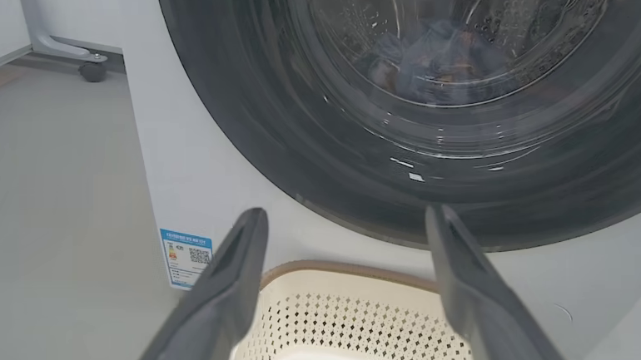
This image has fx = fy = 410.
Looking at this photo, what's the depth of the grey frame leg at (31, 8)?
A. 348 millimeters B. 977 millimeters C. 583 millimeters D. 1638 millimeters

B

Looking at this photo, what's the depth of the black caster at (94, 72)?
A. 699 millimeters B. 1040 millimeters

B

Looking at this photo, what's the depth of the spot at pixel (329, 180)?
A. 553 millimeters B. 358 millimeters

B

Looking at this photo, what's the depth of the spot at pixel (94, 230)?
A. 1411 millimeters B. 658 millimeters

B

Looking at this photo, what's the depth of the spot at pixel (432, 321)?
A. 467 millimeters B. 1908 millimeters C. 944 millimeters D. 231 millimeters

A

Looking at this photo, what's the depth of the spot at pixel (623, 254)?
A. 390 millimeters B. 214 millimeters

A

